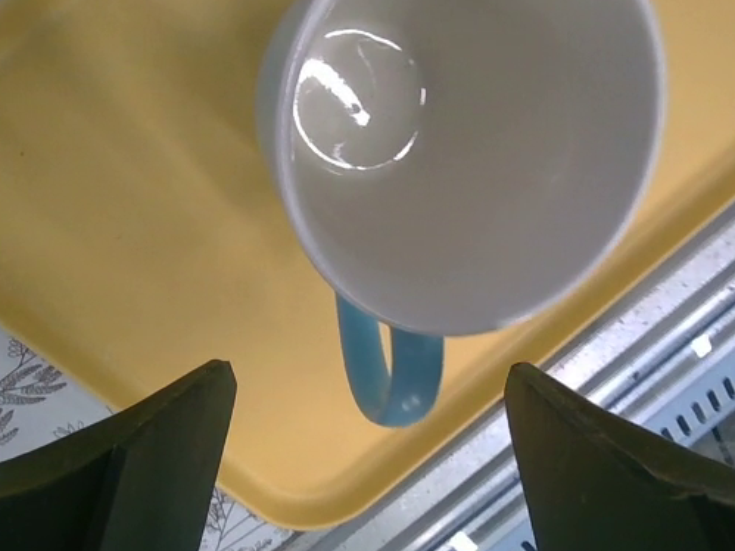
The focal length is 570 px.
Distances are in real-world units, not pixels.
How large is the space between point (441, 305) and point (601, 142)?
0.053 metres

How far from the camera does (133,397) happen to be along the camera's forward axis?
0.702 feet

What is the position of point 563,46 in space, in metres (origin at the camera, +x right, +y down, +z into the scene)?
(0.045, -0.053, 0.132)

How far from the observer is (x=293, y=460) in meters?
0.246

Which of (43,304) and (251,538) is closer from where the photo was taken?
(43,304)

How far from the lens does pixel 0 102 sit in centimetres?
17.6

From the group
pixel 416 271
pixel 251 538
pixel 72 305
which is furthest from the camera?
pixel 251 538

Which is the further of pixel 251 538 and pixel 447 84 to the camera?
pixel 251 538

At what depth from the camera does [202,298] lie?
0.212 metres

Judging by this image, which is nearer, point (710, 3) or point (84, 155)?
point (84, 155)

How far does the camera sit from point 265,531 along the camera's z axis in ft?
0.848

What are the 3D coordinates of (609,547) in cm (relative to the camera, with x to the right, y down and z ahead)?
(3.6, 4.1, 8.2)

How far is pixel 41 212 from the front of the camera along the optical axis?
188 mm

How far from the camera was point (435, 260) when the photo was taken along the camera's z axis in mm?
144

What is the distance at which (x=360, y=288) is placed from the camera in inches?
4.65

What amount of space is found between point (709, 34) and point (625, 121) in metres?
0.148

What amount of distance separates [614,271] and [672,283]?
0.136ft

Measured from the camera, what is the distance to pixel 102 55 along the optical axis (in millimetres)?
179

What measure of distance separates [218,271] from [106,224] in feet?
0.132

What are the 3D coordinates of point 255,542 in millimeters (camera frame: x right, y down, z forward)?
(-52, 123, 259)

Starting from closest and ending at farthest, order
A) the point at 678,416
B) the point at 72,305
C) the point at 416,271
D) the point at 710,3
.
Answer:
the point at 416,271 < the point at 72,305 < the point at 710,3 < the point at 678,416

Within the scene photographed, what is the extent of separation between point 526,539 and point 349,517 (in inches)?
4.63

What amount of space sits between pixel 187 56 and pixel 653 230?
20.4cm
